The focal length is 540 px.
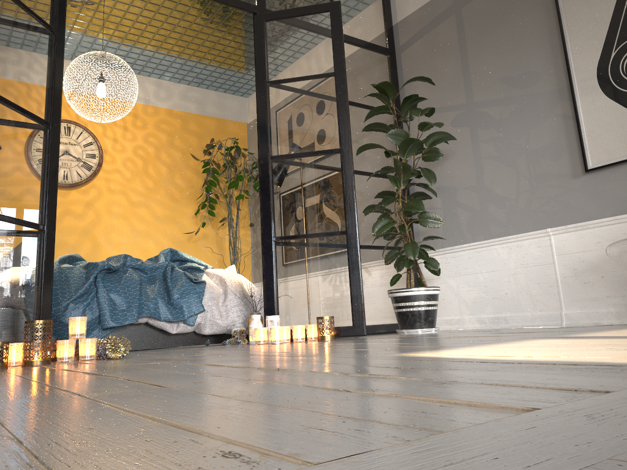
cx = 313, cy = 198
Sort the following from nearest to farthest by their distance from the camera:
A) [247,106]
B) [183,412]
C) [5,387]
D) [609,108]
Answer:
[183,412]
[5,387]
[609,108]
[247,106]

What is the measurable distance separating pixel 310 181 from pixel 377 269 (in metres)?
0.95

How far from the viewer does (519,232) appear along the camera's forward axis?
3.59 metres

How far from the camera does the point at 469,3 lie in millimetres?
4094

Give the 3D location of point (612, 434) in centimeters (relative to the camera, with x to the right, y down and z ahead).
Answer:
(26, 20, 47)

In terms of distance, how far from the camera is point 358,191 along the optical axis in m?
4.14

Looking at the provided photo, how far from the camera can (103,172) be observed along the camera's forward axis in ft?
18.7

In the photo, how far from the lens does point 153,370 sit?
157cm

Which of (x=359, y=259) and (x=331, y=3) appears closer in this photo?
(x=359, y=259)

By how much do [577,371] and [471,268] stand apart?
3.01 meters

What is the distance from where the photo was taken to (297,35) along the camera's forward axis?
3.85m

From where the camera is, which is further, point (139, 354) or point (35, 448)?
point (139, 354)

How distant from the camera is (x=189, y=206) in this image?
6.18 meters

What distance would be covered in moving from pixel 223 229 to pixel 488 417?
5.90 metres

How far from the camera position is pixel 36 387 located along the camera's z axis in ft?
4.20

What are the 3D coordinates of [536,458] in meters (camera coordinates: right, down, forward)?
(0.17, 0.20, 0.41)

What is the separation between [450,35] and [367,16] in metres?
0.79

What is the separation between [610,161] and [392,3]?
2488 mm

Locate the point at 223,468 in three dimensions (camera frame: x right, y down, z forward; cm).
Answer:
(-7, 22, 44)

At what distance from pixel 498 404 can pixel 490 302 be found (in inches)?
128

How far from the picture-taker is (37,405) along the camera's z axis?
3.08ft

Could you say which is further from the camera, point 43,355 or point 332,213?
point 332,213

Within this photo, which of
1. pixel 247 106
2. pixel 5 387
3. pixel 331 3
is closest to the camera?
pixel 5 387
